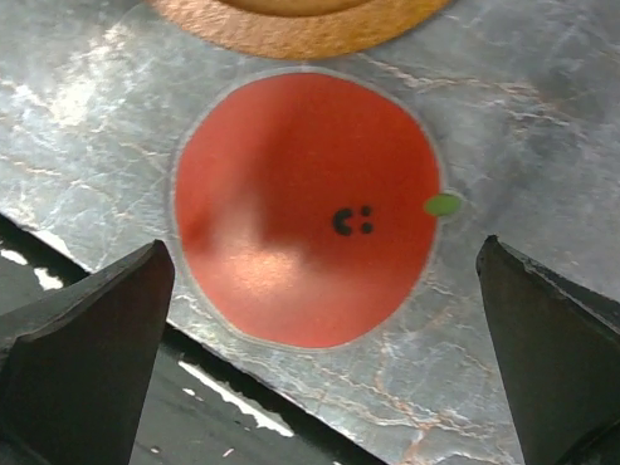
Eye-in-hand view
From the fingertips, the distance to the red-orange disc comes to 0.022 m.
